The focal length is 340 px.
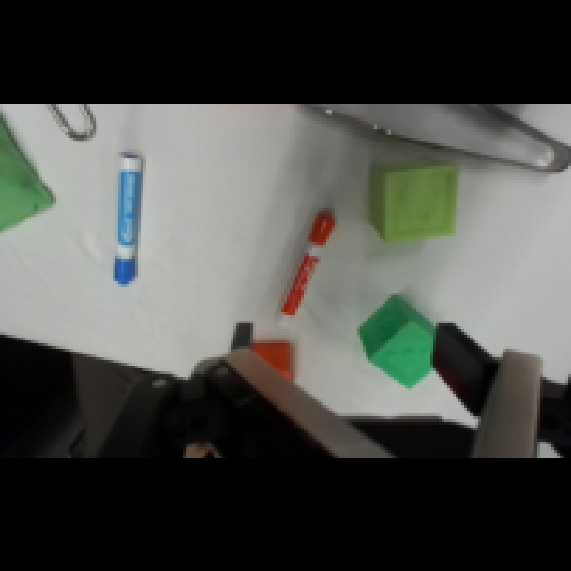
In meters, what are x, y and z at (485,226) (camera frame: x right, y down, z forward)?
(0.186, -0.055, 0.322)

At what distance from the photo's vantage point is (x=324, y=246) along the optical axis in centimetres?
32.7

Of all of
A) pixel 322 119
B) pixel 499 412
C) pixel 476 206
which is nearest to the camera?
pixel 499 412

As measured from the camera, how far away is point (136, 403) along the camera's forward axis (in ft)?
0.298

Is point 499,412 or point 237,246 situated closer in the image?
point 499,412

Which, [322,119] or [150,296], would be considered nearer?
[322,119]

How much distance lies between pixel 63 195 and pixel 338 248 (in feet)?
0.852

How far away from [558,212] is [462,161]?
0.105 m

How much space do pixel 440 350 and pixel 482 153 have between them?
22.7cm

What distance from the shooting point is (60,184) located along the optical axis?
30.1 centimetres

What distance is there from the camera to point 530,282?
0.345 m

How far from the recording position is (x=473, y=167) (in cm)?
30.0

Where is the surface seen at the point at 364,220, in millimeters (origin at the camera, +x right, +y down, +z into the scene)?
(73, -60, 318)

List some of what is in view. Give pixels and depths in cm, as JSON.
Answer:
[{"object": "lighter green block", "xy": [414, 201], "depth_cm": 26.3}, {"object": "red pen", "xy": [308, 265], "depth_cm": 32.0}, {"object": "blue pen", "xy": [127, 217], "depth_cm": 29.5}, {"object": "green cube", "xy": [398, 341], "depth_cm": 31.3}]

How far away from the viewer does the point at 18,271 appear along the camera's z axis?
33.4cm

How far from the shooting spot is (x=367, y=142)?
29.1 cm

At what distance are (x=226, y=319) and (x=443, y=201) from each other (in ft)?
0.756

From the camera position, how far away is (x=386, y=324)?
32.8 cm
